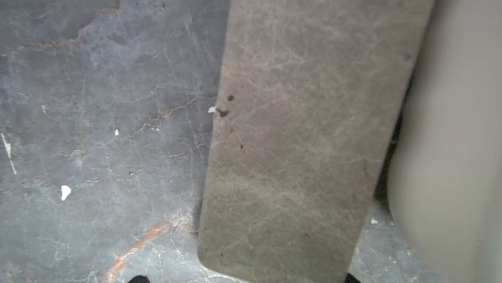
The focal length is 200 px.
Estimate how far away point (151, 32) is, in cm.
10.7
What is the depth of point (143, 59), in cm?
11.0
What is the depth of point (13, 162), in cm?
13.2
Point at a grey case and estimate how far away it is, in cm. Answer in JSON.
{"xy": [303, 147], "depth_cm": 7.4}
